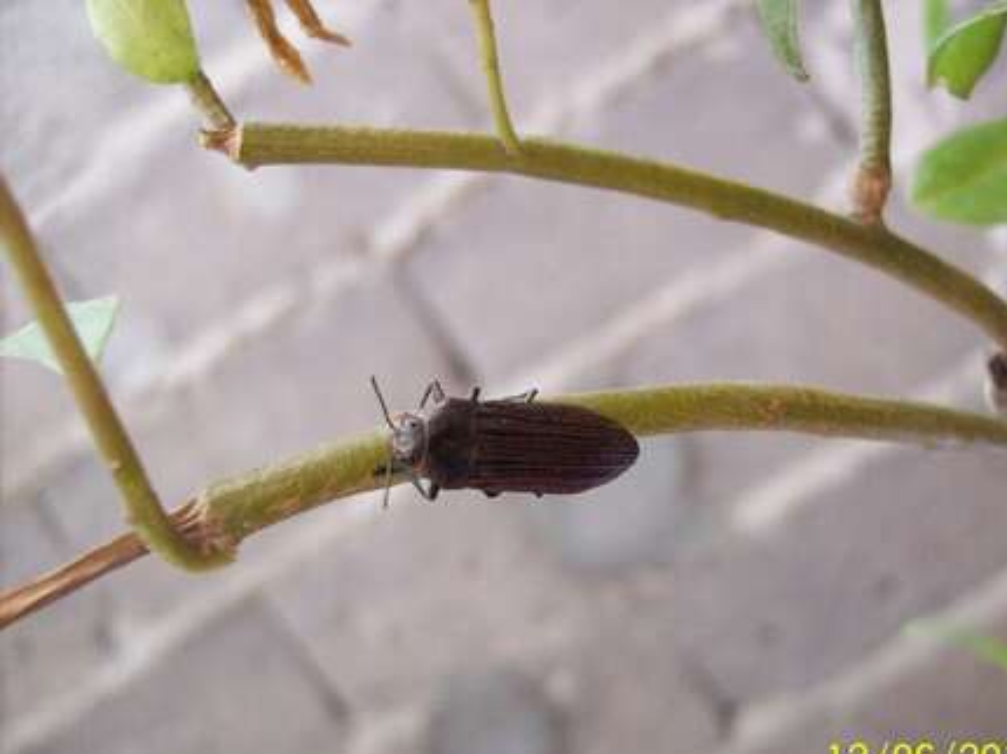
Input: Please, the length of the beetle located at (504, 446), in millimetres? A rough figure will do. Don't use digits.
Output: Twenty-six millimetres
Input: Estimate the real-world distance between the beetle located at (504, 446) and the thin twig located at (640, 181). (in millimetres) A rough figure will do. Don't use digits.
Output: Forty-nine millimetres
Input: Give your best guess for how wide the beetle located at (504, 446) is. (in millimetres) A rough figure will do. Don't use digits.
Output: Ten millimetres
